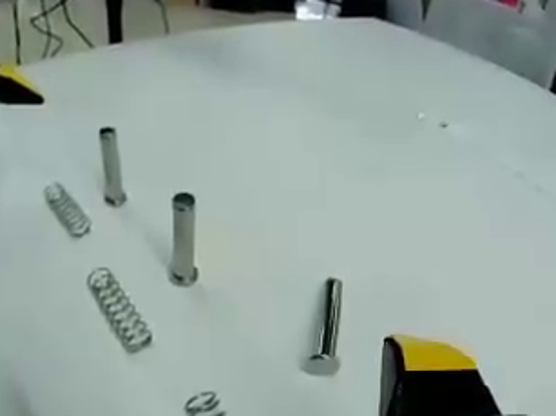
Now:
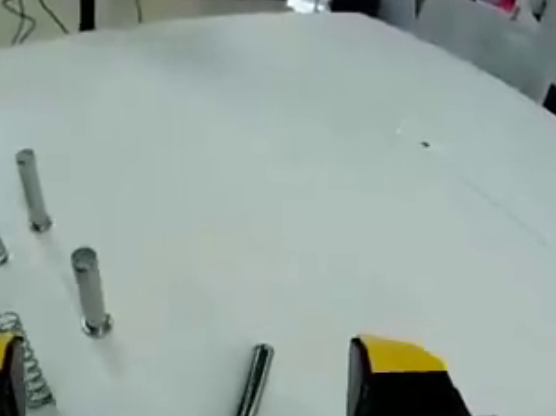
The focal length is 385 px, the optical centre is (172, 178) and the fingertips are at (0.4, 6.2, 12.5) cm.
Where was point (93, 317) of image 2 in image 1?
[182, 267]
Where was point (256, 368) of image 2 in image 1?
[331, 295]
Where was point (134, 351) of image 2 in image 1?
[220, 295]
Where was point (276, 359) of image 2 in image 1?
[344, 291]
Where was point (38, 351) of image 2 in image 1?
[133, 299]
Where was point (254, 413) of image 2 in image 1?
[336, 328]
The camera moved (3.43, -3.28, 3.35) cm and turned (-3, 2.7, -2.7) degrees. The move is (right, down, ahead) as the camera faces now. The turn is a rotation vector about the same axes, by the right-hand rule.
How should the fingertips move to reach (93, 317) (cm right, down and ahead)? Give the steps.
Match in image 1: (182, 267)
Lens distortion: too large to triangulate
Depth ~ 18.1 cm
Right of the camera ~ -4.0 cm
Down from the camera ~ 7.0 cm
From the fingertips = (right, down, depth) - fingertips = (-4.0, 7.0, 18.1) - (0.4, 6.2, 12.5) = (-4.4, 0.8, 5.6) cm
Between the fingers? no
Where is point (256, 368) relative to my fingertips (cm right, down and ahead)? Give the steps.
Match in image 1: (331, 295)
Lens distortion: too large to triangulate
Depth ~ 16.8 cm
Right of the camera ~ 4.1 cm
Down from the camera ~ 9.3 cm
From the fingertips = (right, down, depth) - fingertips = (4.1, 9.3, 16.8) - (0.4, 6.2, 12.5) = (3.7, 3.1, 4.3) cm
Between the fingers? no
